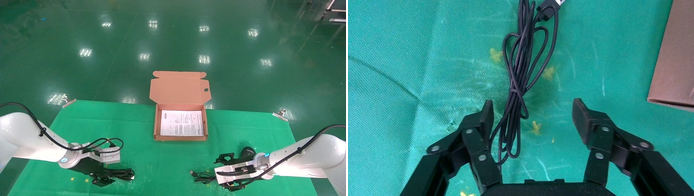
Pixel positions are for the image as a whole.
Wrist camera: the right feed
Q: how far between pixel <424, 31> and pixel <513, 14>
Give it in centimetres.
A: 7.6
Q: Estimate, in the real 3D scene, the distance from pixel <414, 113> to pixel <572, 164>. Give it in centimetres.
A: 17.1
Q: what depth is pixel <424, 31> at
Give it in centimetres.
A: 14.3
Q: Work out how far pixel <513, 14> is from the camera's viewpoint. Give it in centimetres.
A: 15.9
